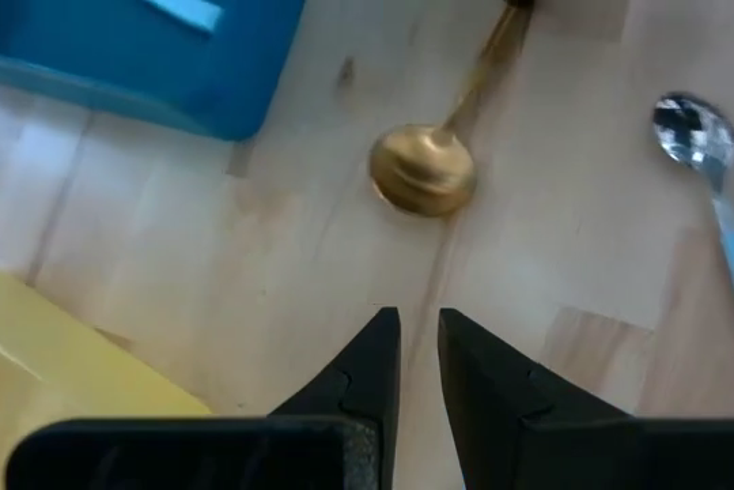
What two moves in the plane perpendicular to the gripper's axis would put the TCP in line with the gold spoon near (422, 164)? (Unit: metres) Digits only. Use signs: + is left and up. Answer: -0.010, 0.021
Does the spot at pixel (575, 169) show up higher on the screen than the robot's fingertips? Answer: yes
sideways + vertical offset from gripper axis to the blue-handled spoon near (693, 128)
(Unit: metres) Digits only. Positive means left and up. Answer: -0.131, 0.039
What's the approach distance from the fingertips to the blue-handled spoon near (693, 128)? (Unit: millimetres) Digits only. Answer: 106
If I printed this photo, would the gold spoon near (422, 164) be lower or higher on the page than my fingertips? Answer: higher
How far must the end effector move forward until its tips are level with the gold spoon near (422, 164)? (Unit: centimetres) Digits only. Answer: 11.8
